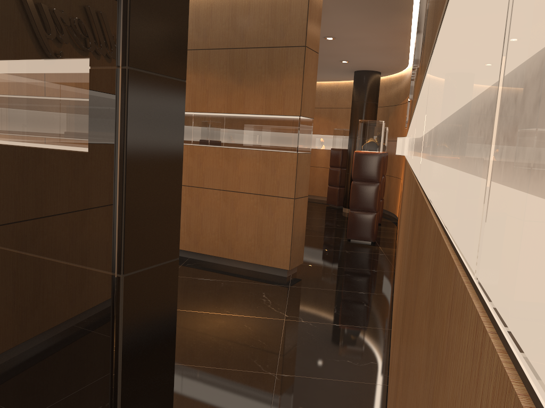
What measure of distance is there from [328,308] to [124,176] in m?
3.01

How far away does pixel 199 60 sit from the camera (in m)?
5.69

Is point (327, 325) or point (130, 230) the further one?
point (327, 325)

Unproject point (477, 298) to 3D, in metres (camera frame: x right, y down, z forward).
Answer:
(0.14, 0.07, 0.33)

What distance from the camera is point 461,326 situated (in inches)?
14.4

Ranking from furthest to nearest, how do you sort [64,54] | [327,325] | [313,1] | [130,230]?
[313,1] > [327,325] > [130,230] > [64,54]

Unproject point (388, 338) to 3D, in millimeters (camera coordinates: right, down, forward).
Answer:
(964, 1114, 3912)

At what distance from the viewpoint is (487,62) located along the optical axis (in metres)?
0.40

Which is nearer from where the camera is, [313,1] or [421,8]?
[421,8]

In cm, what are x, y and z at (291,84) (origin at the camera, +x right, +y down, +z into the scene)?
(21, -132, 520)

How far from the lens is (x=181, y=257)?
20.0 feet

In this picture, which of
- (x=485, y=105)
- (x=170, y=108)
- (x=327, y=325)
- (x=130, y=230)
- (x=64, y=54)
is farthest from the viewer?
(x=327, y=325)

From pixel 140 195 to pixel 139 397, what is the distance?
0.97 metres

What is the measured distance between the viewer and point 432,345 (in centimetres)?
56

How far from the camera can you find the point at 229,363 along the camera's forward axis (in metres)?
3.29

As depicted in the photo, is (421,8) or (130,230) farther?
(421,8)

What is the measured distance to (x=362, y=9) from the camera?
6040mm

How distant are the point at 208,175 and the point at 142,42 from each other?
383 cm

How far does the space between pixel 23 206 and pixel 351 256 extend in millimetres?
5631

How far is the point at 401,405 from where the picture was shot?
1155mm

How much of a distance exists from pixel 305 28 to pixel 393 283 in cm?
305

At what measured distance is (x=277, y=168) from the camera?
5.37 metres

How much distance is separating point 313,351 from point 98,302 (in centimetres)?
205
